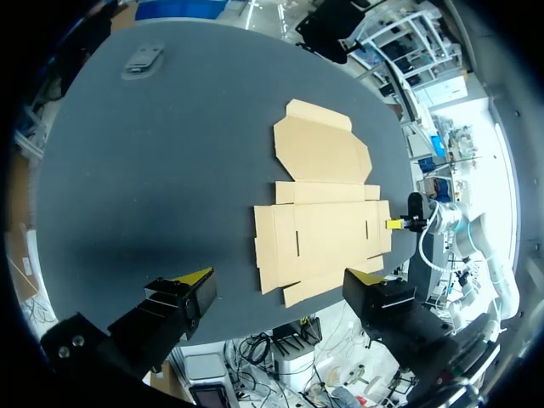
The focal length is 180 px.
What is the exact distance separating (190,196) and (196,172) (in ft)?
0.120

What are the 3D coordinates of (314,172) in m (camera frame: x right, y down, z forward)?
(0.069, -0.074, 0.340)

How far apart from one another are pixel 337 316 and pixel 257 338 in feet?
2.779

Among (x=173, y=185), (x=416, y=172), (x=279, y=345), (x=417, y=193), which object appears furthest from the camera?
(x=416, y=172)

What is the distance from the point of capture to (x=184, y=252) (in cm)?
21.7

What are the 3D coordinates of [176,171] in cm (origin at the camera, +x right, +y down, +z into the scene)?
(-14.5, -5.5, 21.9)

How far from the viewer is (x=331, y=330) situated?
132.7 centimetres

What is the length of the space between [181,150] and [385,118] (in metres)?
0.730

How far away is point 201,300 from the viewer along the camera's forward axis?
8.3 centimetres

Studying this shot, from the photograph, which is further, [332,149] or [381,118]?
[381,118]

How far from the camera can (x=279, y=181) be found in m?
0.298

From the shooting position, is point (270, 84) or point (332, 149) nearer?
point (270, 84)

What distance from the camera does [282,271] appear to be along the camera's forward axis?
0.945 ft

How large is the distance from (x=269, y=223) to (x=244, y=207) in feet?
0.154

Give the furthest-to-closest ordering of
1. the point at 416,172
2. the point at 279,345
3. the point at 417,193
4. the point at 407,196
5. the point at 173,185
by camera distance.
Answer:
the point at 416,172
the point at 279,345
the point at 407,196
the point at 417,193
the point at 173,185

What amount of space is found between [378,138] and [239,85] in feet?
1.538

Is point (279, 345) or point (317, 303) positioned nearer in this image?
point (317, 303)

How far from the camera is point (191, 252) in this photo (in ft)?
0.727

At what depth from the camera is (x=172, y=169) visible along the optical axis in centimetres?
21.6

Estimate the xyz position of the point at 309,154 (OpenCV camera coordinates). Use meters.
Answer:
(0.059, -0.109, 0.338)

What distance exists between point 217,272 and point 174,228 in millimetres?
87

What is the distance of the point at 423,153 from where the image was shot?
7.669ft

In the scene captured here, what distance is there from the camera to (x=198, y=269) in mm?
224
